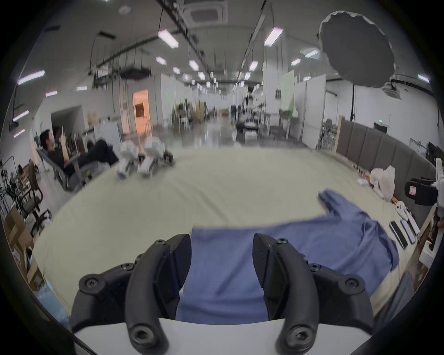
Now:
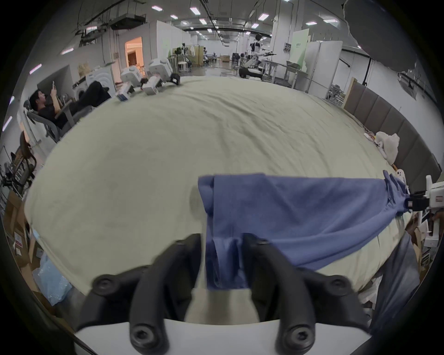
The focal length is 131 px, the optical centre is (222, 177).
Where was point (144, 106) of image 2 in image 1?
[138, 195]
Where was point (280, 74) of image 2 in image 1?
[274, 123]
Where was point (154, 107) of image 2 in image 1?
[146, 200]
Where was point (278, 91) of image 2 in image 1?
[266, 159]
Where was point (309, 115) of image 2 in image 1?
[294, 189]
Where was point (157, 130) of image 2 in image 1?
[146, 234]
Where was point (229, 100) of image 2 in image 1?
[212, 191]
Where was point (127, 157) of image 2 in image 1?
[124, 259]
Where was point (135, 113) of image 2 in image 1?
[130, 204]
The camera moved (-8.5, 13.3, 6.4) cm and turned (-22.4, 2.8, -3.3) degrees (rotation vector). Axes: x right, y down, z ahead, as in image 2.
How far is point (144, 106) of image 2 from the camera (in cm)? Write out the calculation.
Same point in image 1: (138, 195)
Lens distortion: too large to triangulate
Depth ≈ 37.9 cm
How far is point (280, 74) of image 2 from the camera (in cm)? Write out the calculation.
Same point in image 1: (274, 123)
Lens distortion: too large to triangulate
Depth ≈ 351.8 cm
